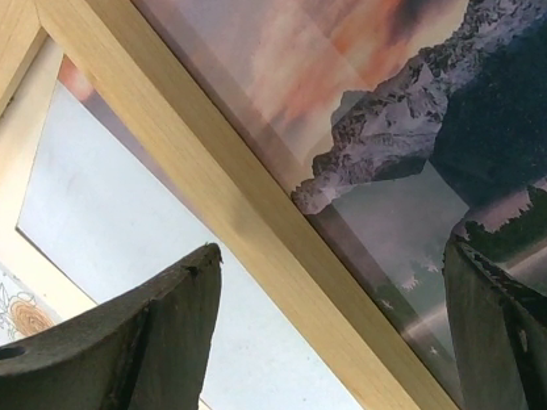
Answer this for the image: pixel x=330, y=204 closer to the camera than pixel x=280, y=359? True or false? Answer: true
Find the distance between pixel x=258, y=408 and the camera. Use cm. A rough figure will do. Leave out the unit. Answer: 24
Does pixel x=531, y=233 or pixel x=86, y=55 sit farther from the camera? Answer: pixel x=86, y=55
